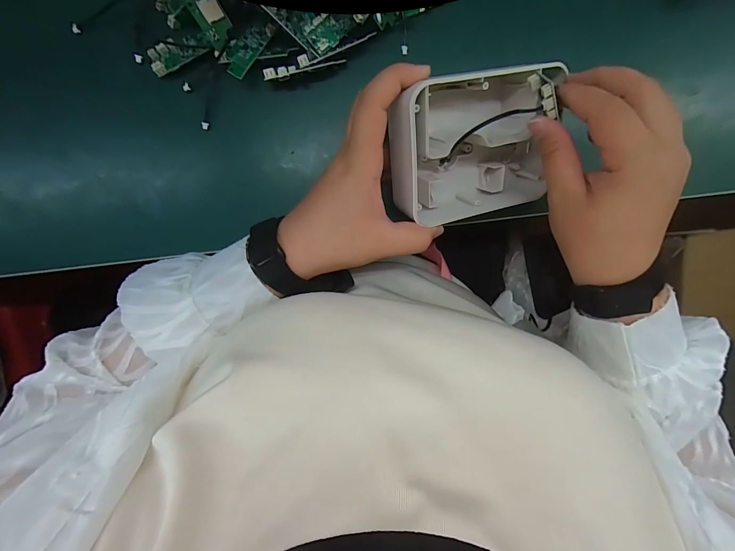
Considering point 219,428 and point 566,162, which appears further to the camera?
point 566,162

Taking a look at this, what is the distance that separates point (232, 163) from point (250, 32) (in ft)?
0.351

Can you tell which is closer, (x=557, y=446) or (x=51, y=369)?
(x=557, y=446)

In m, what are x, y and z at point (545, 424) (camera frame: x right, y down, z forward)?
(0.095, 0.080, 0.187)

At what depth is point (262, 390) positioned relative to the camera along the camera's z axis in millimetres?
178

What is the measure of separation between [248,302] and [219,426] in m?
0.110

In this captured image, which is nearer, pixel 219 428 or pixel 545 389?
pixel 219 428

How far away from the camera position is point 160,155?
32.2cm

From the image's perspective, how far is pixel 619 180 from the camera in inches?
8.07

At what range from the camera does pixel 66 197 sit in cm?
32.8

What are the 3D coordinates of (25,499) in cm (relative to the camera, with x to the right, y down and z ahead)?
(-13.8, 9.0, 14.1)

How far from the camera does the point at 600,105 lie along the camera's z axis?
0.698 feet

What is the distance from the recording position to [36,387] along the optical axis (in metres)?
0.234

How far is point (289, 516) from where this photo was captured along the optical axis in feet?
0.458

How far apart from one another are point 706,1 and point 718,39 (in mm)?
32

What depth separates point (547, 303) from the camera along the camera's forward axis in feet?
0.974

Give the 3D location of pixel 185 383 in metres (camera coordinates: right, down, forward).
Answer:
(-0.114, 0.067, 0.218)

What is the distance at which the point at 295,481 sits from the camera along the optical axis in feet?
0.491

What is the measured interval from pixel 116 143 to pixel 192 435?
0.294 meters

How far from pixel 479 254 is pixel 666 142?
0.326 meters

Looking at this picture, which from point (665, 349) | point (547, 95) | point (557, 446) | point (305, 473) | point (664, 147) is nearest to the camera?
point (305, 473)

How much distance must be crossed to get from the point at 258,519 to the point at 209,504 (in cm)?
2.0

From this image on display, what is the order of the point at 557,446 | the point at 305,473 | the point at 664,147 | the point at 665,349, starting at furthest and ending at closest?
the point at 665,349 → the point at 664,147 → the point at 557,446 → the point at 305,473
